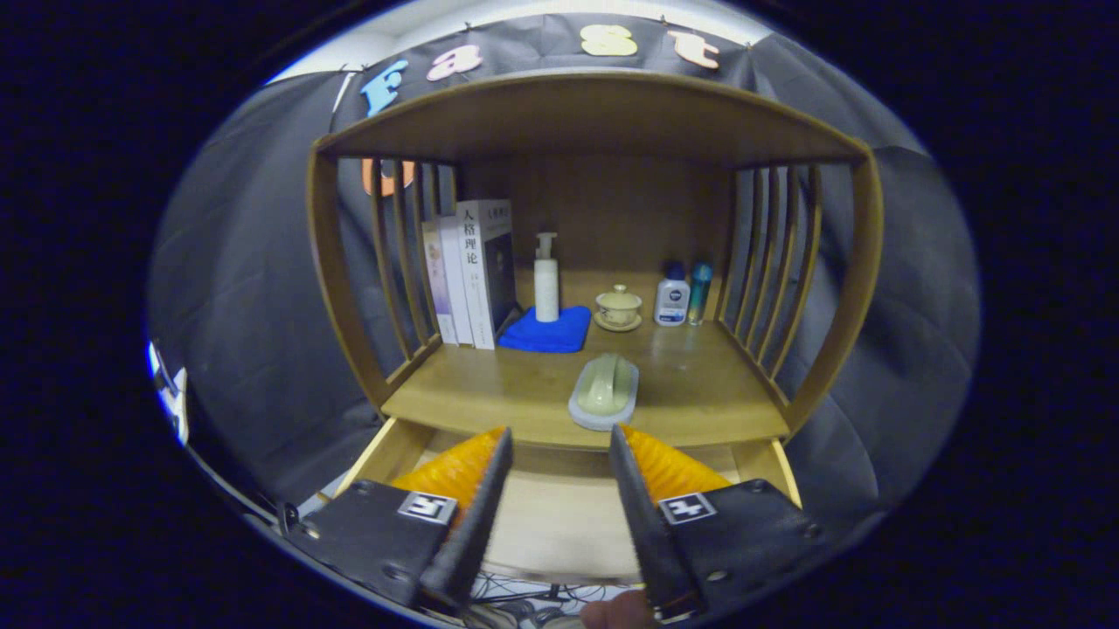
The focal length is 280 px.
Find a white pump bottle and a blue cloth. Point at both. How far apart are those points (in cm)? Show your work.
White pump bottle: at (547, 282), depth: about 50.8 cm
Blue cloth: at (550, 332), depth: about 47.1 cm
Offset in the image plane: about 10.2 cm
Depth offset = 50.8 - 47.1 = 3.7 cm
Total distance = sqrt(offset in the image plane^2 + depth offset^2) = sqrt(10.2^2 + 3.7^2) = 10.9 cm
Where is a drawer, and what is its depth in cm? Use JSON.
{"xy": [559, 516], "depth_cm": 26.6}
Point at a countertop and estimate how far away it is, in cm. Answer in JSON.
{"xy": [490, 398], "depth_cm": 33.8}
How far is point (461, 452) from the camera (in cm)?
10.8
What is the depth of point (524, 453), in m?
0.371
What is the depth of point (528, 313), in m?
0.552
